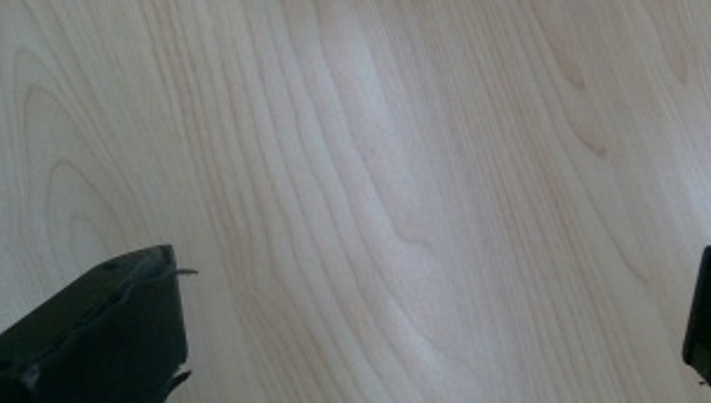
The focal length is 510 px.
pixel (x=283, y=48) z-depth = 22.0 cm
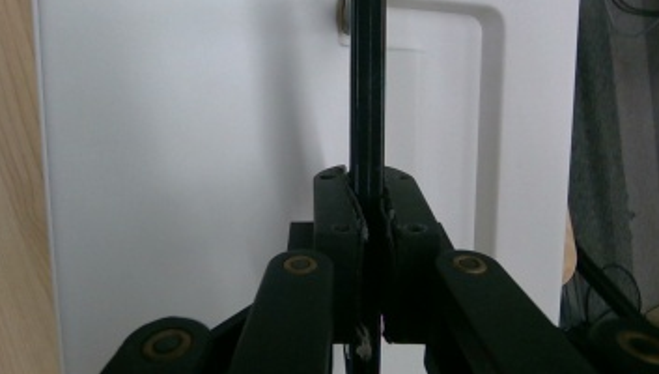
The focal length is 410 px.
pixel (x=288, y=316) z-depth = 6.2 cm
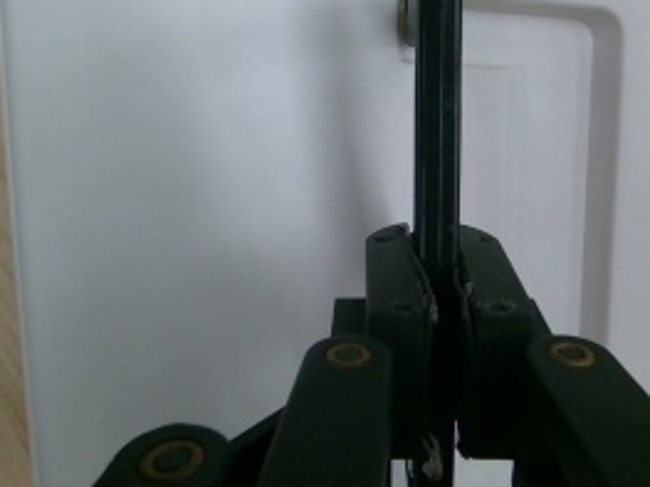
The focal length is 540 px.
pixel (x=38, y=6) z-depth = 16.1 cm
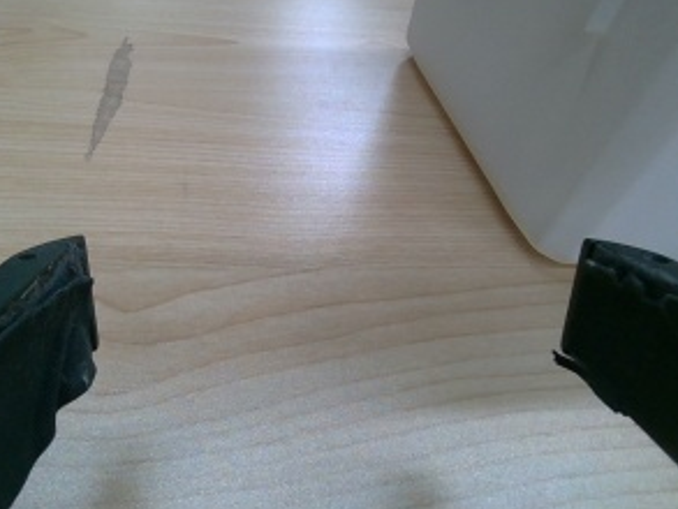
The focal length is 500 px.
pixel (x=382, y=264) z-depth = 16.0 cm
